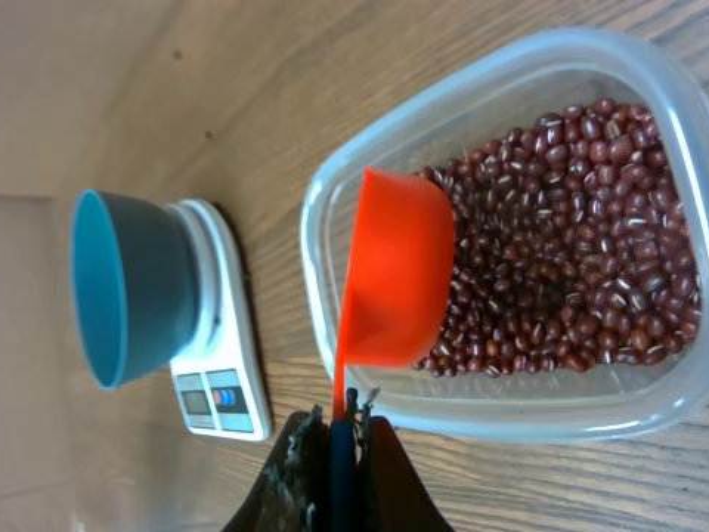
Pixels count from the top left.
> i need the depth for point 282,336
About 37.6 cm
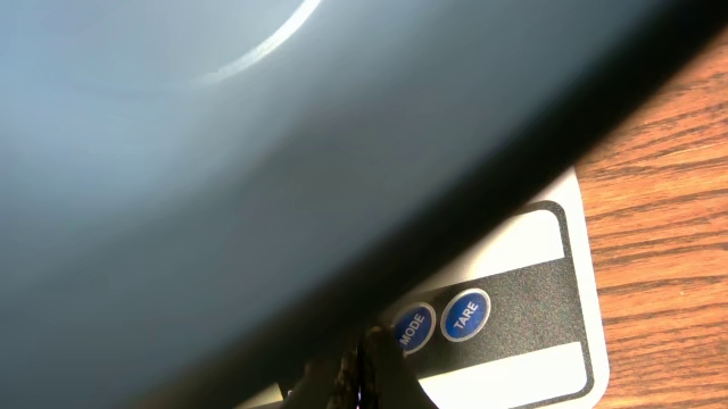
> i need the depth for point 223,374
About 10.8 cm
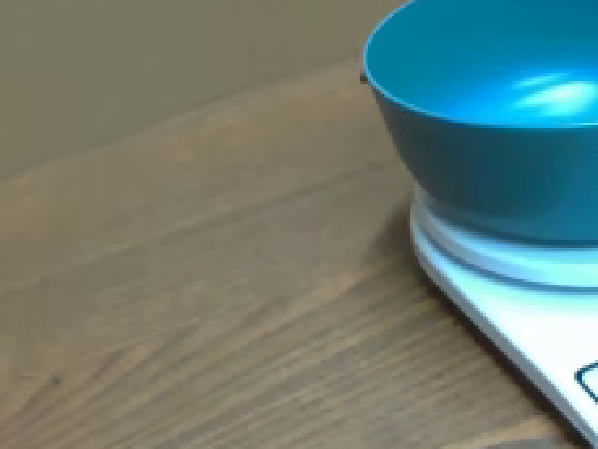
> i need the depth for point 220,371
About 36.9 cm
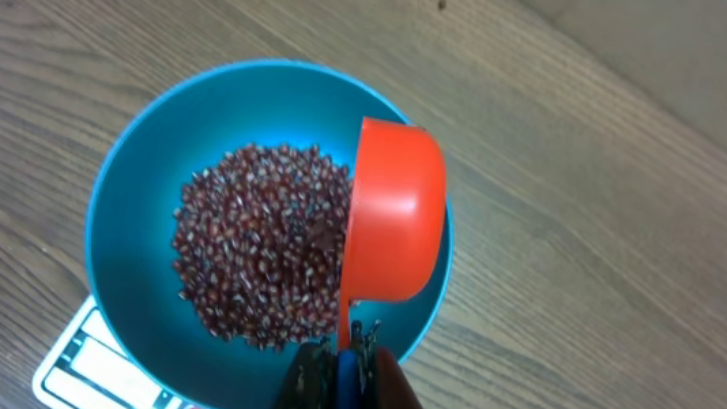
> i need the depth for point 217,297
About 24.4 cm
